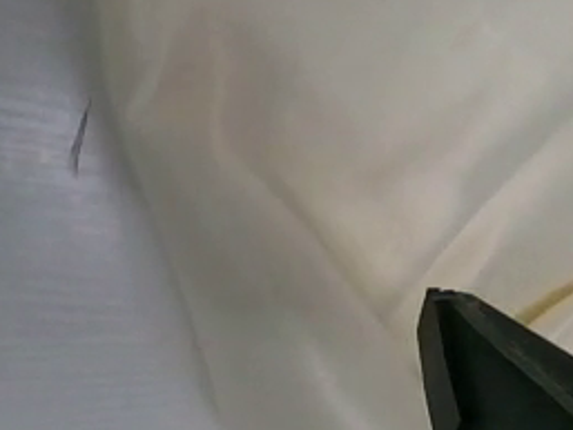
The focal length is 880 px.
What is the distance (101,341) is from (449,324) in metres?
0.115

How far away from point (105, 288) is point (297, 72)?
71 mm

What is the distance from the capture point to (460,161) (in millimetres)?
249

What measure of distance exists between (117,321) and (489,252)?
0.405 feet

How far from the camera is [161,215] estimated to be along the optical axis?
0.211m

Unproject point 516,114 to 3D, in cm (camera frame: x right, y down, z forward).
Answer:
(6.4, -2.8, 24.8)

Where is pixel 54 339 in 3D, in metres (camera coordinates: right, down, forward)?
(-0.059, 0.032, 0.219)

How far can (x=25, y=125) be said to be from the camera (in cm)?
18.0

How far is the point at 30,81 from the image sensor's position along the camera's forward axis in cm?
17.4

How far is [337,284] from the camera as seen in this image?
0.257 metres

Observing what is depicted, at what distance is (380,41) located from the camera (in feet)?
0.687

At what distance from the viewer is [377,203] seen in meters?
0.243

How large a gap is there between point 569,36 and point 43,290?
15.3 cm

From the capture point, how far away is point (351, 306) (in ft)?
0.871

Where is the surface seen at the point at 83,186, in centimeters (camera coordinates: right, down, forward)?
(-4.6, -0.7, 19.6)

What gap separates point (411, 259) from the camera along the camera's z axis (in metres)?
0.266
